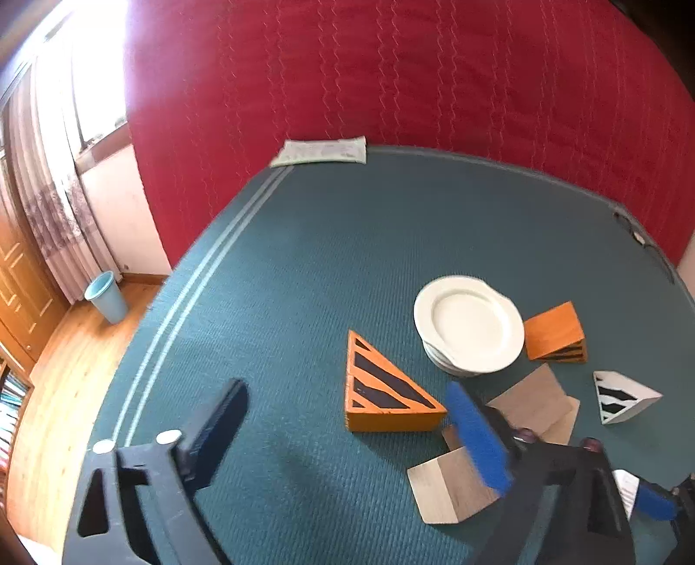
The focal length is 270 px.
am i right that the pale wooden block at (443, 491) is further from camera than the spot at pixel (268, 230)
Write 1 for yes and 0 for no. 0
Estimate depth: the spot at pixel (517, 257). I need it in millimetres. Estimated at 207 millimetres.
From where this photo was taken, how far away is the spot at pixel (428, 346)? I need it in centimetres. I'd estimate 14.1 centimetres.
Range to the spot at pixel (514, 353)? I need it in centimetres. The spot at pixel (514, 353) sits about 11.9 centimetres away.
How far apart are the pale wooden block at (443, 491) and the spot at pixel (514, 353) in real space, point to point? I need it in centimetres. roughly 7.9 centimetres
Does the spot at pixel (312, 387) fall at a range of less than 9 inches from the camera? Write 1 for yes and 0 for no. 1
